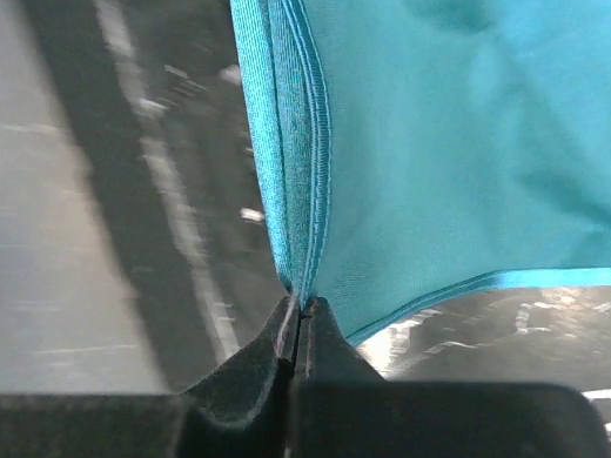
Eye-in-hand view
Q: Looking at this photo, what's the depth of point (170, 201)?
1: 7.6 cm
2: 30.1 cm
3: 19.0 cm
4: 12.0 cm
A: 2
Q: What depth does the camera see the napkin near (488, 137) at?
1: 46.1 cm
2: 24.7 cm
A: 2
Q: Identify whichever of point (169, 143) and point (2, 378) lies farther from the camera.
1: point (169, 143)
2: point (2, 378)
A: 2
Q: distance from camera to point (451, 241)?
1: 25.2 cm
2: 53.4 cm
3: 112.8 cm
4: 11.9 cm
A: 1
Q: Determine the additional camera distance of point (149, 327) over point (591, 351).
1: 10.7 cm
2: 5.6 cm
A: 2
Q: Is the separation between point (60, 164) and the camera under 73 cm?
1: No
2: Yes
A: 2
